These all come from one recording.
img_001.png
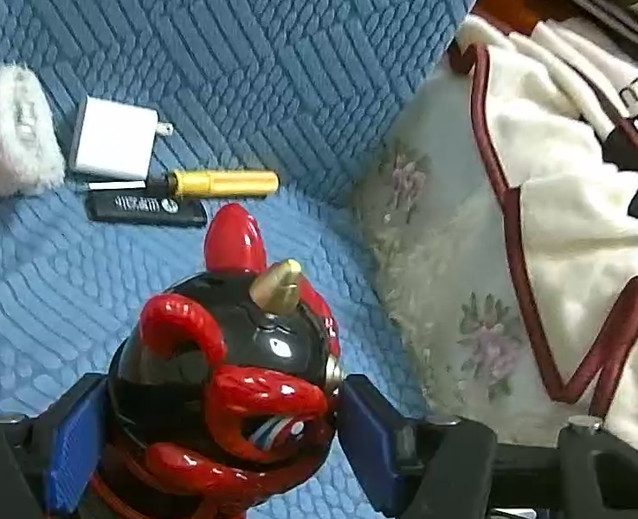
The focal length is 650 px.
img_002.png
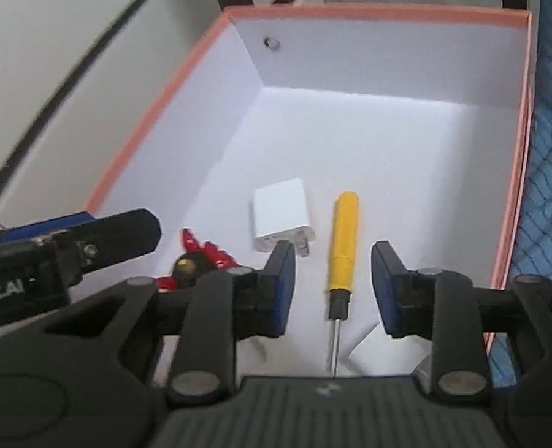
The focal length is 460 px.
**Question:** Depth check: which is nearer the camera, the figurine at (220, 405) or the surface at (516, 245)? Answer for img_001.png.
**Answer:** the figurine at (220, 405)

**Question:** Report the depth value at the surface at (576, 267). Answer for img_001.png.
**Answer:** approx. 40.7 cm

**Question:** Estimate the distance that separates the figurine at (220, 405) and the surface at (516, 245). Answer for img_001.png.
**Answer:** approx. 34.8 cm

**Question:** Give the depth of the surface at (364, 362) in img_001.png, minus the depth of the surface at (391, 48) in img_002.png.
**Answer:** 7.9 cm

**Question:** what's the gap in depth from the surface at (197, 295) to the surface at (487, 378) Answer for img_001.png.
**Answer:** approx. 30.3 cm

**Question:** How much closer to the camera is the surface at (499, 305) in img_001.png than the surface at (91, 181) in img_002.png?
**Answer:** 11.2 cm

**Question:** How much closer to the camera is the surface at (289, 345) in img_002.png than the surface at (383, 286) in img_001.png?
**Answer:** 14.6 cm

